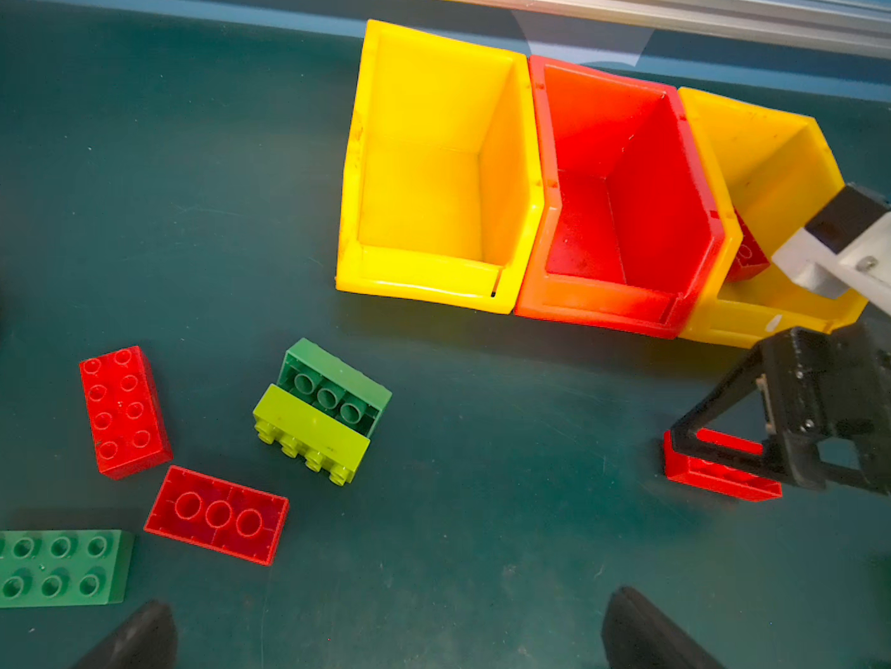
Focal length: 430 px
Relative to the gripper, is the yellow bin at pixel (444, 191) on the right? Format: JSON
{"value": true}
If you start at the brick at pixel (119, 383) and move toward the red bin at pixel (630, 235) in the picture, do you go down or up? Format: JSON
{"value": "up"}
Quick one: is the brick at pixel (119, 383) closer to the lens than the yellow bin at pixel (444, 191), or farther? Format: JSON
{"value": "closer"}
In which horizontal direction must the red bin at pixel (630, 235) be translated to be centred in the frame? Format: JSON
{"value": "left"}
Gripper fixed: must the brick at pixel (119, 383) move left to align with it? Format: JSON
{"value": false}
